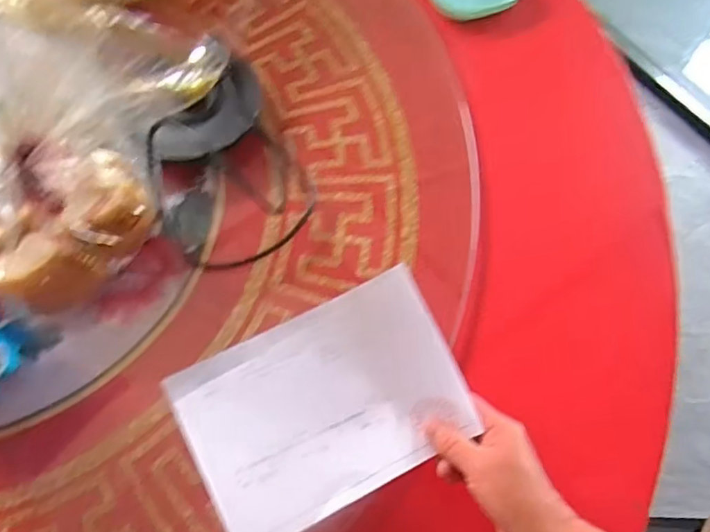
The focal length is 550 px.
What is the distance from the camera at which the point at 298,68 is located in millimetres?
679

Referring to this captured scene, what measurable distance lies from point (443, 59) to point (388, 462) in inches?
18.94

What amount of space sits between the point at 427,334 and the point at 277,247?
20.8 cm

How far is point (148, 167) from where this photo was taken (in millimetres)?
552

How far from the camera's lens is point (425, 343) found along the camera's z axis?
43.0 cm

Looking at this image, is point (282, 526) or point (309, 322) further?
point (309, 322)

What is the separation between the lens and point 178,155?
0.563 meters

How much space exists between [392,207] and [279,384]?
247 millimetres

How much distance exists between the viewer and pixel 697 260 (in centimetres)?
153.3

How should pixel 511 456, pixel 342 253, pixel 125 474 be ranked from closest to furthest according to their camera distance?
pixel 511 456 < pixel 125 474 < pixel 342 253

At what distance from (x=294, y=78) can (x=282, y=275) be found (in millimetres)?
255

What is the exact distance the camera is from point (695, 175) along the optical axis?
5.337 feet

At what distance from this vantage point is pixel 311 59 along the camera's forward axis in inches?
26.99

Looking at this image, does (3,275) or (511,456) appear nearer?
(511,456)

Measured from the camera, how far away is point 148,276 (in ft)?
1.849

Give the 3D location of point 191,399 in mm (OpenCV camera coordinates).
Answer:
(-123, 101, 413)

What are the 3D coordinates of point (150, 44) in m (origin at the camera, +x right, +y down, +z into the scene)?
(-0.135, -0.144, 0.390)

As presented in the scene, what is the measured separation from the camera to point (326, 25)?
2.322ft

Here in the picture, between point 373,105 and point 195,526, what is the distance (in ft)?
1.551

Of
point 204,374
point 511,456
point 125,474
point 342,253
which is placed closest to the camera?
point 511,456

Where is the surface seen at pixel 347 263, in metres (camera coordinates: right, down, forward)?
(-0.007, -0.001, 0.564)

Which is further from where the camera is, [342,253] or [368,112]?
[368,112]

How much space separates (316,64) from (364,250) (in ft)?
0.831
